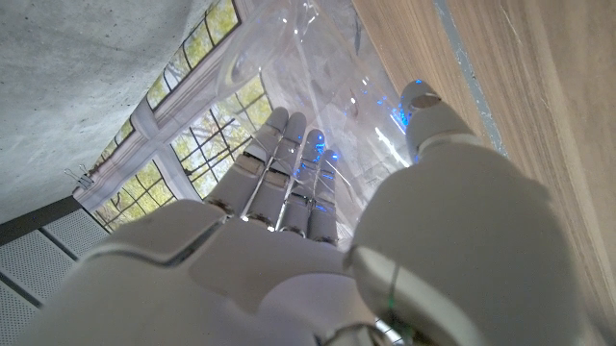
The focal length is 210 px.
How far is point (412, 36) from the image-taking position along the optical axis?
29.2 cm

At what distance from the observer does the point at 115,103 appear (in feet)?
2.18

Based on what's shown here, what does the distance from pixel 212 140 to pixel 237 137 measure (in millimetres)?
67

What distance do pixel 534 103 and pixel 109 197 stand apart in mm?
951

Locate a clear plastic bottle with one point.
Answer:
(322,62)

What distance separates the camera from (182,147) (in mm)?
557

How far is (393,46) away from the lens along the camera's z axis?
36.2cm

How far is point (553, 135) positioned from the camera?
0.18 meters

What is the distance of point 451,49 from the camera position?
0.771ft

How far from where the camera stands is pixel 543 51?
150 millimetres

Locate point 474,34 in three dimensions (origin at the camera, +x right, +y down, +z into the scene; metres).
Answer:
(0.149, -0.124, 0.197)

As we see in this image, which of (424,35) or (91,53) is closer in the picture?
(424,35)

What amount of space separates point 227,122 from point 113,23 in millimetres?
286

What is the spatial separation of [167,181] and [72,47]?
310 mm

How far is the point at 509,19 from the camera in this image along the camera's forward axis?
0.16 meters

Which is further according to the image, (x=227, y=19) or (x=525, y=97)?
(x=227, y=19)

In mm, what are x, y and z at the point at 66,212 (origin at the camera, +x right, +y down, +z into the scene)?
(-1311, 161, 1144)

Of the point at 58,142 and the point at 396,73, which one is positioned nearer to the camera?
the point at 396,73
